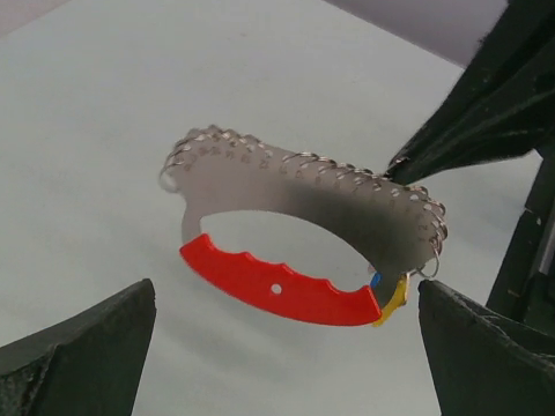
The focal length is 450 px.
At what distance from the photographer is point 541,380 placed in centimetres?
7.5

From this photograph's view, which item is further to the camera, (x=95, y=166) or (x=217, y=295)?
(x=95, y=166)

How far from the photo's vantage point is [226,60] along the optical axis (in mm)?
661

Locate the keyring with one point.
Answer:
[320,194]

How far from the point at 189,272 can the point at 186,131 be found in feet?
0.648

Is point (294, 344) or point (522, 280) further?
point (522, 280)

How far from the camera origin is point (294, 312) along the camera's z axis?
24.3cm

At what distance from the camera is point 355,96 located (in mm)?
649

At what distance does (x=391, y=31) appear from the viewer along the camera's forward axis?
2.671 feet

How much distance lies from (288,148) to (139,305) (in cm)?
45.7

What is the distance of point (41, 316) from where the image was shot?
0.416 meters

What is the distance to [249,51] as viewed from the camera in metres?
0.680

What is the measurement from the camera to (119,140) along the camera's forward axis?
550 millimetres

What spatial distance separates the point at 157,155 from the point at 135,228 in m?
0.104

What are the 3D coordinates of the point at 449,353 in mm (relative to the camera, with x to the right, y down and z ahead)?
(47, 40, 119)

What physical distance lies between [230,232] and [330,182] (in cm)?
26.6

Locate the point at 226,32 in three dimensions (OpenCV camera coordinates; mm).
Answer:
(-77, -263, 699)
